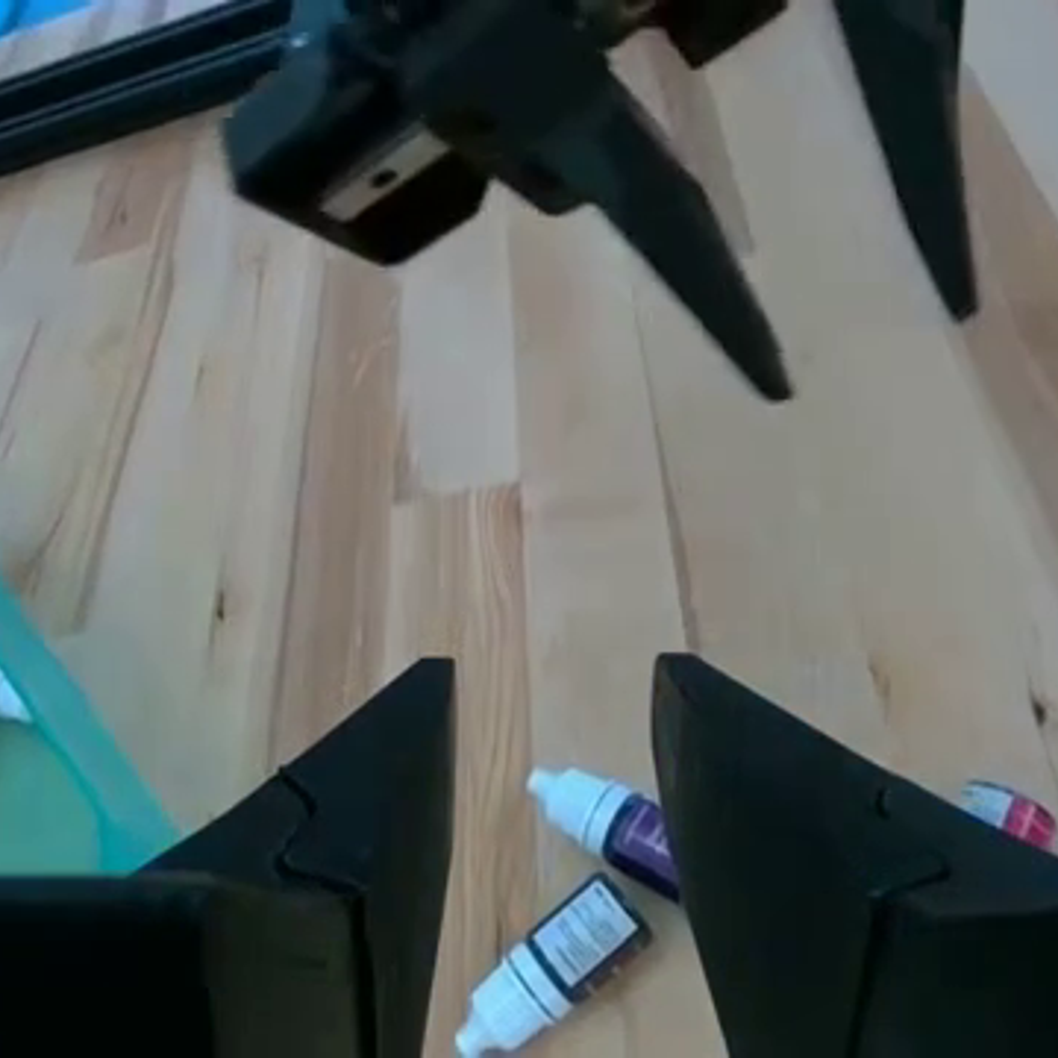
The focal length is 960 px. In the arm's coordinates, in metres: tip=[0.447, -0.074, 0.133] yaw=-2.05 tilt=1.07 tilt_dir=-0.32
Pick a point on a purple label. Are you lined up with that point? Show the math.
Purple label: at (606, 827)
Spot straight below the gripper: (691, 998)
Gap right in the image ≈ -0.012 m
Gap up in the image ≈ 0.033 m
Image right, in the arm's axes = (cos(yaw), sin(yaw)) = (cos(-2.05), sin(-2.05)) = (-0.461, -0.887)
Image up, in the arm's axes = (-sin(yaw), cos(yaw)) = (0.887, -0.461)
Move = gap right × image right + gap up × image up = -0.012 × (-0.461, -0.887) + 0.033 × (0.887, -0.461) = (0.035, -0.005) m
Goal = tip + move = (0.447, -0.074) + (0.035, -0.005) = (0.482, -0.079) m
Length of the move = √(0.035² + (-0.005)²) = 0.035 m
Lined up (within 0.02 m)? 0.035 ≥ 0.02, so no
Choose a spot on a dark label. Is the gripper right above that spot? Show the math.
Dark label: at (548, 953)
Spot straight below the gripper: (691, 998)
Gap right in the image ≈ -0.027 m
Gap up in the image ≈ 0.007 m
Image right, in the arm's axes = (cos(yaw), sin(yaw)) = (cos(-2.05), sin(-2.05)) = (-0.461, -0.887)
Image up, in the arm's axes = (-sin(yaw), cos(yaw)) = (0.887, -0.461)
Move = gap right × image right + gap up × image up = -0.027 × (-0.461, -0.887) + 0.007 × (0.887, -0.461) = (0.019, 0.021) m
Goal = tip + move = (0.447, -0.074) + (0.019, 0.021) = (0.466, -0.053) m
Length of the move = √(0.019² + 0.021²) = 0.028 m
Lined up (within 0.02 m)? 0.028 ≥ 0.02, so no
